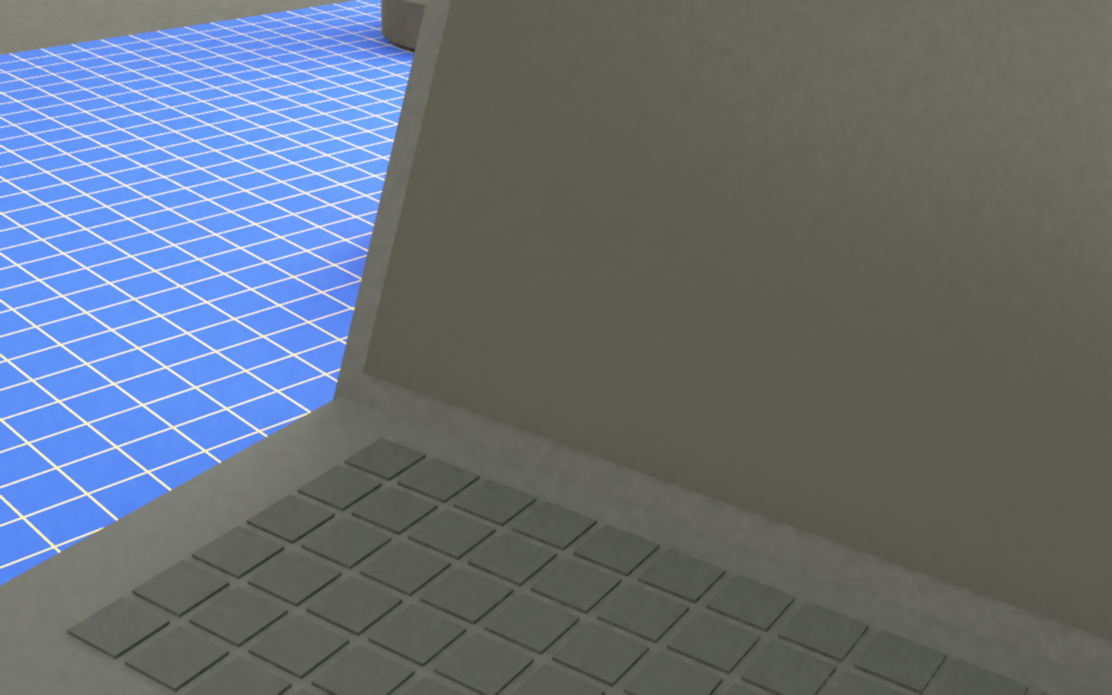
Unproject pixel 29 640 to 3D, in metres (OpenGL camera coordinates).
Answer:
(-0.119, -0.066, -0.324)

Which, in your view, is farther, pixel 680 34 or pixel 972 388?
pixel 680 34

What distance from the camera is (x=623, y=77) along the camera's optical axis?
0.39m

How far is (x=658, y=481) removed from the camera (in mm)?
380

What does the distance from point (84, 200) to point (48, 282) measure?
0.09 metres

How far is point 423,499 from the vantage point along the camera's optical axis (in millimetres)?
381

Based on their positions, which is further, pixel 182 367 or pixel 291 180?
pixel 291 180

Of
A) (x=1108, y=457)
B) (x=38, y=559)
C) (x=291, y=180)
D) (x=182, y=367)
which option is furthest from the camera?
(x=291, y=180)

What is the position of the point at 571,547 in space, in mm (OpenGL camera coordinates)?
(4, -51, -364)

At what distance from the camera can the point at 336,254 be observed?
0.57m

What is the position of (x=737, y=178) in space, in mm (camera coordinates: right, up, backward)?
(47, 44, -370)

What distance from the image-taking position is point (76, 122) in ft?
2.33

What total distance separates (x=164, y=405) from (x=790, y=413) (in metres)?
0.20

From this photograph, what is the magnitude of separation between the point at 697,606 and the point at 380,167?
37.0cm

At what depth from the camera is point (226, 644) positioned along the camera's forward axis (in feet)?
1.07

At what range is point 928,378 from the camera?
344 mm

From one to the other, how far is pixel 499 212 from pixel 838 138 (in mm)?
101

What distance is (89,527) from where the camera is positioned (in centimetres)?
38.7

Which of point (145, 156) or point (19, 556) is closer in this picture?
point (19, 556)

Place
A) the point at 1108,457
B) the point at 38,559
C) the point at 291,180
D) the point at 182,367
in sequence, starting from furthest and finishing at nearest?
the point at 291,180
the point at 182,367
the point at 38,559
the point at 1108,457

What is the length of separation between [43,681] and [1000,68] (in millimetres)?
259

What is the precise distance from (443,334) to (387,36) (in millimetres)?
492

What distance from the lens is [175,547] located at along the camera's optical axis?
1.177 feet
